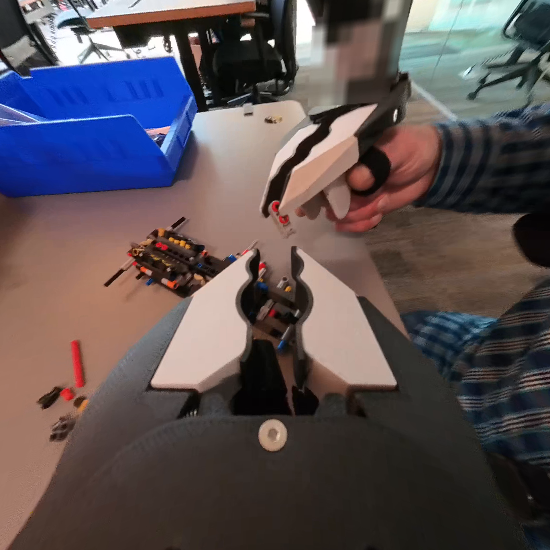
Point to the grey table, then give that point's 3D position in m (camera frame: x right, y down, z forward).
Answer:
(74, 303), at (-0.216, 0.031, 0.249)

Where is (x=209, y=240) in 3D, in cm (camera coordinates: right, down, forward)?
(-8.2, -4.3, 28.9)

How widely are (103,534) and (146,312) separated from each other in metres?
0.226

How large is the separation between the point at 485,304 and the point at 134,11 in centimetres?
203.3

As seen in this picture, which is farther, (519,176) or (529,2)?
(529,2)

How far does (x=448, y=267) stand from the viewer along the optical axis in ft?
3.683

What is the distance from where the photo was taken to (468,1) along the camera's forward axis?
293.8 centimetres

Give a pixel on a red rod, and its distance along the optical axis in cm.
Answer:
[76,363], 20.8 cm

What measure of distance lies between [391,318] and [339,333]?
0.169 m

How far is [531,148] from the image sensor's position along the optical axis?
0.211 meters

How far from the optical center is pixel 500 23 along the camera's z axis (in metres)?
2.823

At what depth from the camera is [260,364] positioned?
0.198 metres

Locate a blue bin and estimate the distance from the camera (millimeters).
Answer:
(89, 143), 287 millimeters

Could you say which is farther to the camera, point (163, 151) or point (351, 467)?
point (163, 151)

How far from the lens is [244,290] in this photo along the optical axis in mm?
98

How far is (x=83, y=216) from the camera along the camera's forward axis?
328mm

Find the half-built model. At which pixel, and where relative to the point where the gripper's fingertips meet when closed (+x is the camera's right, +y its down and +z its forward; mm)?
(175, 261), offset (-103, 2, 88)

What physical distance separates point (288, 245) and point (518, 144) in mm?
234

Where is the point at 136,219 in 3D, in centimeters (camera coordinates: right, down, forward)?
(-19.1, -7.6, 31.8)

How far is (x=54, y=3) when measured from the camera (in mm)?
2839

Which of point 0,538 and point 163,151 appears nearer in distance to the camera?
point 0,538
